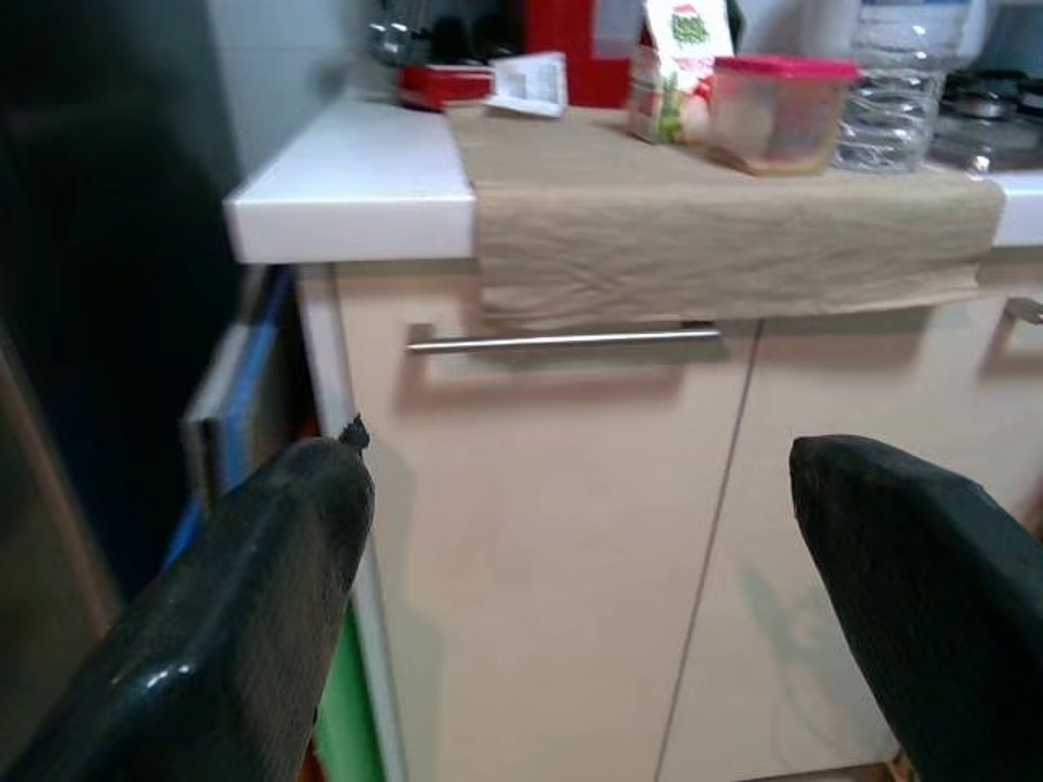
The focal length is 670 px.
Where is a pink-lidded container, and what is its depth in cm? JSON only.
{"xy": [781, 111], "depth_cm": 39.9}
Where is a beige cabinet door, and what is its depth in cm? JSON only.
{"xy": [554, 536], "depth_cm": 53.2}
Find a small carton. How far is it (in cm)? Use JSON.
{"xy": [678, 74], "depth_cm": 49.7}
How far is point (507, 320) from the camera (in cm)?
40.1
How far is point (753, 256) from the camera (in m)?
0.395
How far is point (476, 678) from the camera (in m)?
0.627
